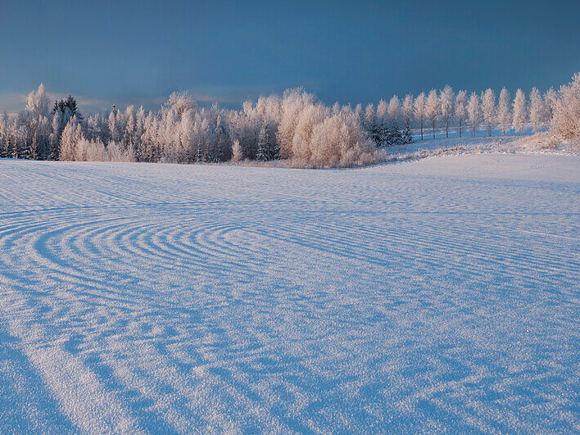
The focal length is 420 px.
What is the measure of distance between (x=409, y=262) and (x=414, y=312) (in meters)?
1.46

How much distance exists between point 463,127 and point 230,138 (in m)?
49.9

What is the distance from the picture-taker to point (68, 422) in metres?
1.66

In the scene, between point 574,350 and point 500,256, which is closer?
point 574,350

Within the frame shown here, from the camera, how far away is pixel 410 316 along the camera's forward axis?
2.99m

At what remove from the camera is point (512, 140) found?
50303 mm

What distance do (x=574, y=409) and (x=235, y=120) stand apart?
56857 millimetres

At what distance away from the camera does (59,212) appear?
7.21 meters

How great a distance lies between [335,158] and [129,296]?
36.8 metres

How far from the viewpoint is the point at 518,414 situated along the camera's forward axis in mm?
1920

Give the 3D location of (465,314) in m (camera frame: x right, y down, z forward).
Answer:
(1.22, 0.69, 3.06)

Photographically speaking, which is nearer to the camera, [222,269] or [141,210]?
[222,269]

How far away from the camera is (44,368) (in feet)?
6.77

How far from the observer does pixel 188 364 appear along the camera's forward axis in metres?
2.19

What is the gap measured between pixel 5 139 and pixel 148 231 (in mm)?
60217

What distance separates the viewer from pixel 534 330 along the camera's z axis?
2841 millimetres

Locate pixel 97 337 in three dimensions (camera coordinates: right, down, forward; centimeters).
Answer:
(-117, 73, 245)

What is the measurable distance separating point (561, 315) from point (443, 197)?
7.46 metres

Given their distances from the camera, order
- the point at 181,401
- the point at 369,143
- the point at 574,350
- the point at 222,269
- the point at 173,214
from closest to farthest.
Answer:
the point at 181,401 < the point at 574,350 < the point at 222,269 < the point at 173,214 < the point at 369,143

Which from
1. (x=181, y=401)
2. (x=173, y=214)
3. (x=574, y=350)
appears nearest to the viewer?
(x=181, y=401)

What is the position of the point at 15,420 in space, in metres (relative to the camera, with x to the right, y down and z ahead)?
(-1.16, 0.85, 1.64)

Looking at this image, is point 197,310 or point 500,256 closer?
point 197,310

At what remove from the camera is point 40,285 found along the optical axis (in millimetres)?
3357
